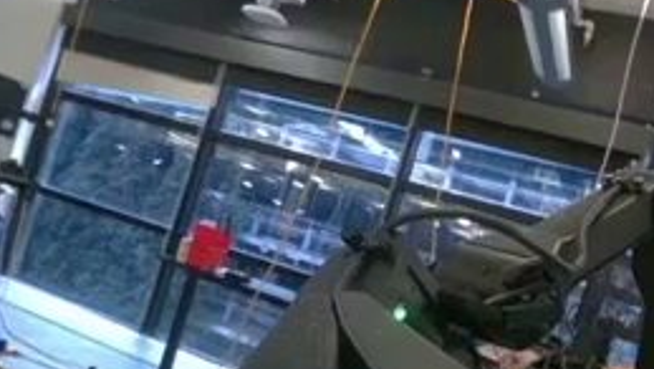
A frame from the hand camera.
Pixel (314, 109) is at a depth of 511.7 centimeters.
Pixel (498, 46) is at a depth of 488.2 centimeters.
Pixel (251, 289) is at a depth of 470.7 centimeters.
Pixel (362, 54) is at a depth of 510.7 centimeters.
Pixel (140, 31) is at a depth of 553.0 centimeters.
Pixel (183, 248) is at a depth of 479.1 centimeters.
